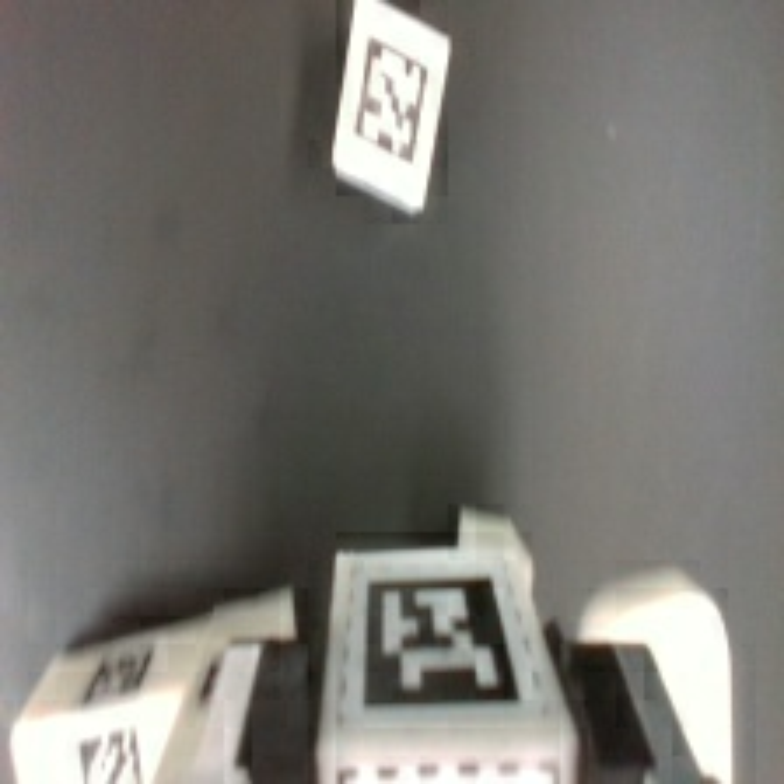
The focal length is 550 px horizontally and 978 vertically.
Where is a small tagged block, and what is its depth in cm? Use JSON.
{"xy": [397, 64], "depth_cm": 17.9}
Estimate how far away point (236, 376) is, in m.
0.213
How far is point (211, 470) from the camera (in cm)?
21.5
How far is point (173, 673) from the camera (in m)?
0.199
